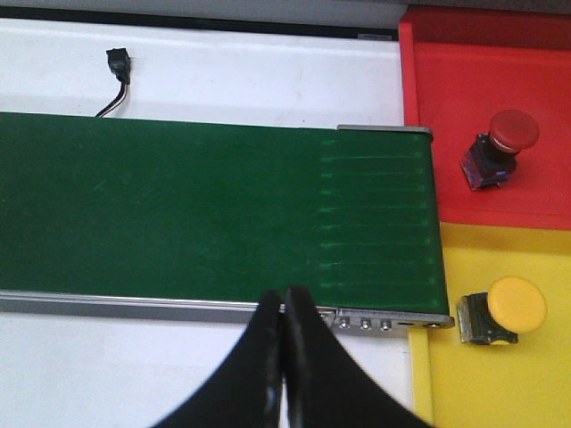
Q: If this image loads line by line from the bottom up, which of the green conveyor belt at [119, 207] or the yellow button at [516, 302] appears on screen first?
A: the yellow button
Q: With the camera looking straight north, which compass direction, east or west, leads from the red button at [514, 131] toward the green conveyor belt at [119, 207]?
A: west
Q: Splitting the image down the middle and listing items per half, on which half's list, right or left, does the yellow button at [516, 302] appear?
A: right
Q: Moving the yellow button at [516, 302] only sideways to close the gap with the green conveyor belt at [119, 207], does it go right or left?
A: left
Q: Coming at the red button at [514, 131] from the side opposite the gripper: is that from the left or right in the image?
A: right
